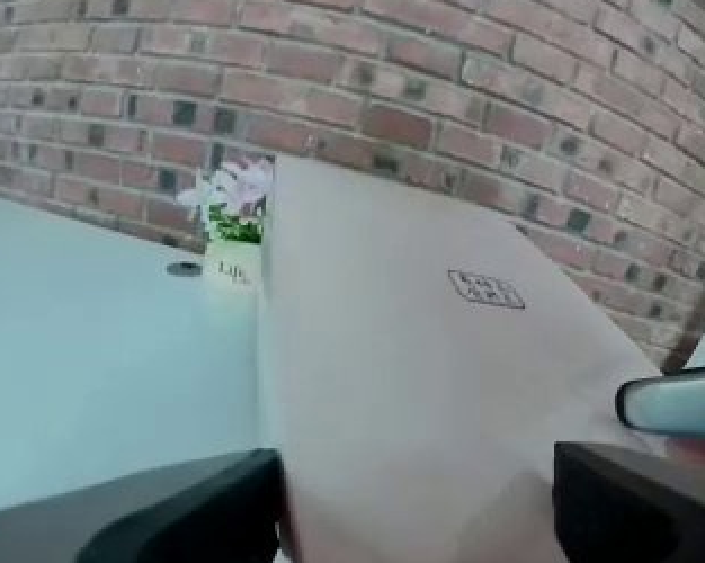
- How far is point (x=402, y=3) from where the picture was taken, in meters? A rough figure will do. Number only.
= 0.43
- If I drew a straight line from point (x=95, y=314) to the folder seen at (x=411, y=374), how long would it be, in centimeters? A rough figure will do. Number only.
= 43
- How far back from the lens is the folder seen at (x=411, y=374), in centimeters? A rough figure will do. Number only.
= 11
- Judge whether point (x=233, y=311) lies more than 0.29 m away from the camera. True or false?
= true
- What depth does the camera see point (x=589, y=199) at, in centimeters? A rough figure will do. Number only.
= 50
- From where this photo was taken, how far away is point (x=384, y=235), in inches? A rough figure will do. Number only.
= 6
